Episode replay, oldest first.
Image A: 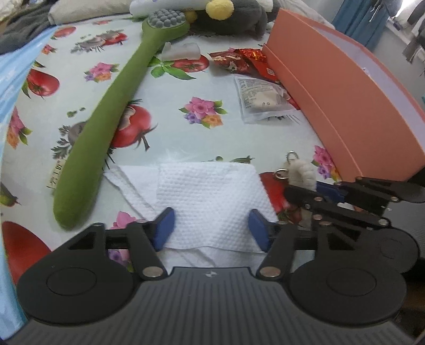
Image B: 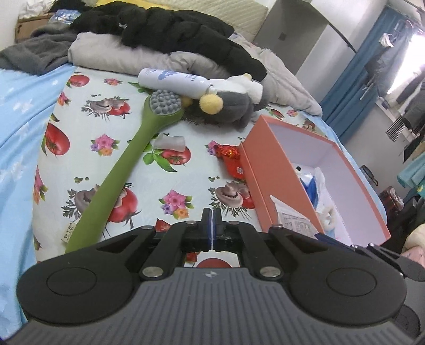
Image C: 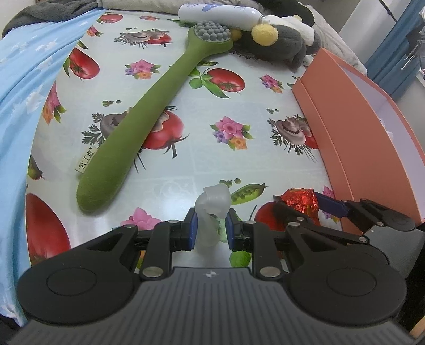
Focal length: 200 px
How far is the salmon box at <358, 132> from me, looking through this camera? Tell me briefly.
8.7 inches or so.
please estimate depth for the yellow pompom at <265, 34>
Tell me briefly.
12.7 inches, roughly.
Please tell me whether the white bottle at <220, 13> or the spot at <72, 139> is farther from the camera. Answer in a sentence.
The white bottle at <220, 13> is more distant.
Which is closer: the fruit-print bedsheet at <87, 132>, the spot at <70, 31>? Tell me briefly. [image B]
The fruit-print bedsheet at <87, 132>, I think.
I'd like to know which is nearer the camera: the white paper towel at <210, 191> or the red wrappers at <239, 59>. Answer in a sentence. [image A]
The white paper towel is nearer the lens.
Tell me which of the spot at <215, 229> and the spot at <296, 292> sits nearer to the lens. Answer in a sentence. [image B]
The spot at <296, 292> is in front.
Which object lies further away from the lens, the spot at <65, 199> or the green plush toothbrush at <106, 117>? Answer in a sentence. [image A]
The green plush toothbrush at <106, 117> is more distant.
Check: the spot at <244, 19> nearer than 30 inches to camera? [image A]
yes
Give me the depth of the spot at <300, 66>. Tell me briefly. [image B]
Somewhere near 71.1 inches.
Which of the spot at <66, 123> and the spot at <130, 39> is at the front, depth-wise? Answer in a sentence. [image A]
That's the spot at <66, 123>.
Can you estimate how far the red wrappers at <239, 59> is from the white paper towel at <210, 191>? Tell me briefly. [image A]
Estimated: 9.3 inches.
